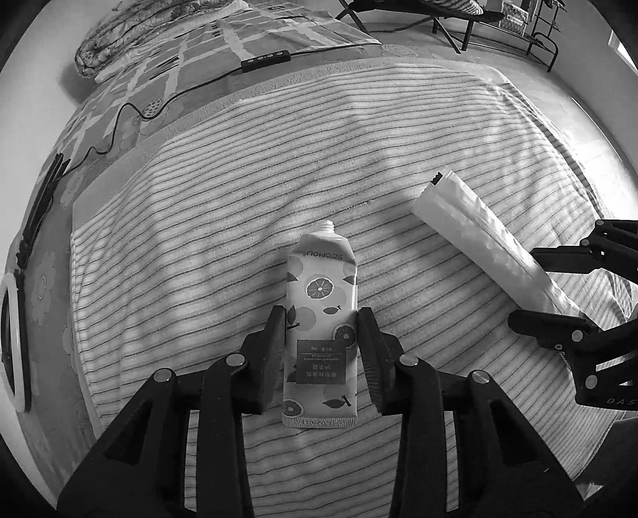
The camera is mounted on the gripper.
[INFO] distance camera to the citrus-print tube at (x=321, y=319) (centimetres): 11.2
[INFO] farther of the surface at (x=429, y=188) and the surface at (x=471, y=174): surface at (x=471, y=174)
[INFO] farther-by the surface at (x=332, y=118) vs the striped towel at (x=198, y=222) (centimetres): 3.0
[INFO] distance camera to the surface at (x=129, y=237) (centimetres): 14.3
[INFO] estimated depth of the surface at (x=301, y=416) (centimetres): 9.6
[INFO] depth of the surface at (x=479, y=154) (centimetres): 16.2
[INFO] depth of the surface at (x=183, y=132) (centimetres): 17.3
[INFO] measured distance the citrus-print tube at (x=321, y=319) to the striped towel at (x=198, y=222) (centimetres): 9.8
